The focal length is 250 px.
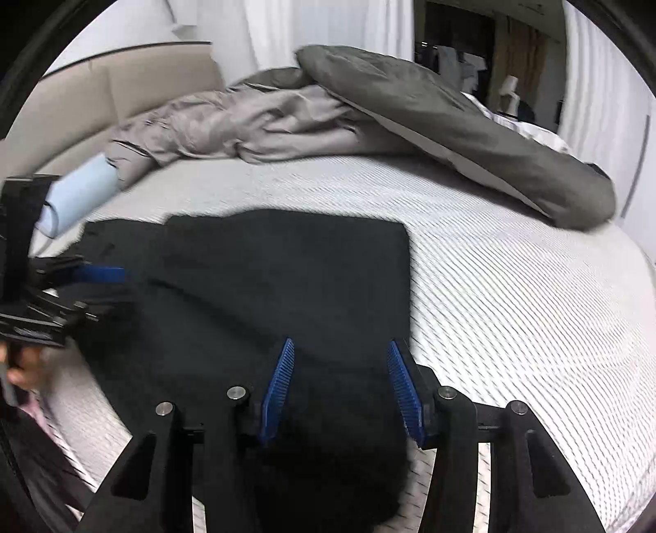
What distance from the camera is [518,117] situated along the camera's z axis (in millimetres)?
1547

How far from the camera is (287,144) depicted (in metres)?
0.59

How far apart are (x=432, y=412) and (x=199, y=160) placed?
0.92 metres

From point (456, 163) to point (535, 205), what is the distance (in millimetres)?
188

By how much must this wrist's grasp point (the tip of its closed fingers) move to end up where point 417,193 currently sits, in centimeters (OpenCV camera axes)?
(15.6, -19.8, 32.0)

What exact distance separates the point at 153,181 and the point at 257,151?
14.75 inches

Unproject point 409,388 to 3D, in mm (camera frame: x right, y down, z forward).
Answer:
(26, 38, 79)

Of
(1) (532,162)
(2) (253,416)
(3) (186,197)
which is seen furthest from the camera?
(3) (186,197)

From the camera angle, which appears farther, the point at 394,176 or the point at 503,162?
the point at 394,176

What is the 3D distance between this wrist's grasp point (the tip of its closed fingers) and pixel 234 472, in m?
0.09

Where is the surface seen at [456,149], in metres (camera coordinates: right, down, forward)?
(0.239, -0.252, 0.409)

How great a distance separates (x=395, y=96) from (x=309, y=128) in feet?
0.80

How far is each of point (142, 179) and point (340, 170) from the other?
0.73 meters

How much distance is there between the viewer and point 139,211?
0.47 m

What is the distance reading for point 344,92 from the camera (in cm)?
50.8

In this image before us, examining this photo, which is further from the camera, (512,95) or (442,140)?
(512,95)

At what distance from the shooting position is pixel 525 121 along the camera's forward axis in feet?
4.89

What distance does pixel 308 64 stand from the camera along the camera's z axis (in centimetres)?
64.3

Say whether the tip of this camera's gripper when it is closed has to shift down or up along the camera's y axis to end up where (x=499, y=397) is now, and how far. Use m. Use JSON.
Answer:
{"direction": "down", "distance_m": 0.063}

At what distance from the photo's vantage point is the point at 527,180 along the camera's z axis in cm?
35.0

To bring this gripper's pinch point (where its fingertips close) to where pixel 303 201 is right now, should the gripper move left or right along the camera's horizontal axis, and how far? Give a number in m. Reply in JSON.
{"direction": "left", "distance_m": 0.059}

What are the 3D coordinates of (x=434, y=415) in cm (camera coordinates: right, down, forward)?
(3.0, 4.1, 6.4)

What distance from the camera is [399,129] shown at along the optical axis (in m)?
0.47

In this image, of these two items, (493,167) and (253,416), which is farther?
(493,167)

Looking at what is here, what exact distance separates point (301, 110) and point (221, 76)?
170.3 centimetres

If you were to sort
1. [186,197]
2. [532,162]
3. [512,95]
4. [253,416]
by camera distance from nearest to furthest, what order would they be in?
[253,416], [532,162], [186,197], [512,95]

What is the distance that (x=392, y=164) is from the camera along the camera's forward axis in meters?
0.57
